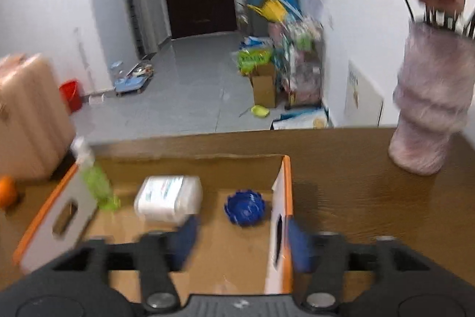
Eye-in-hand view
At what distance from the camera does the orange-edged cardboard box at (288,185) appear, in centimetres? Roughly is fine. ~31 cm.
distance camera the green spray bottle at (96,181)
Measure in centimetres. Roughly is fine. ~36 cm.
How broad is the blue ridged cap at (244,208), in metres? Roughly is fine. ~0.05 m.
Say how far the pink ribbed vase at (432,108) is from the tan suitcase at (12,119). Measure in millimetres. ~686 mm.
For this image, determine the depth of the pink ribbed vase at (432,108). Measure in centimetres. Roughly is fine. ~32 cm.
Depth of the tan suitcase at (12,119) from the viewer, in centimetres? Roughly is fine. ~36 cm.
